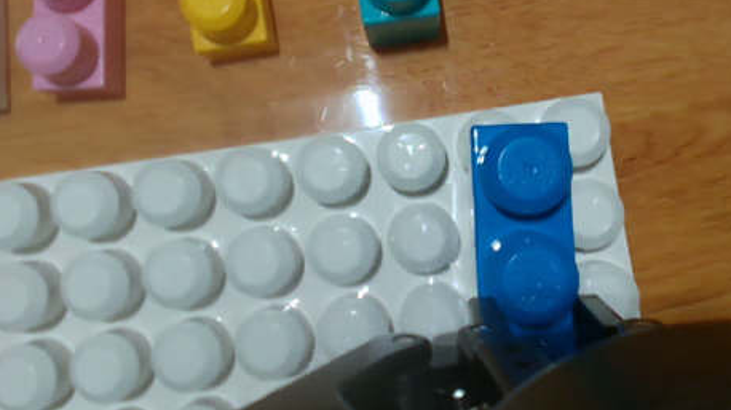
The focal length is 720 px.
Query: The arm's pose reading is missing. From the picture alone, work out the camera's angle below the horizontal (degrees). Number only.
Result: 84
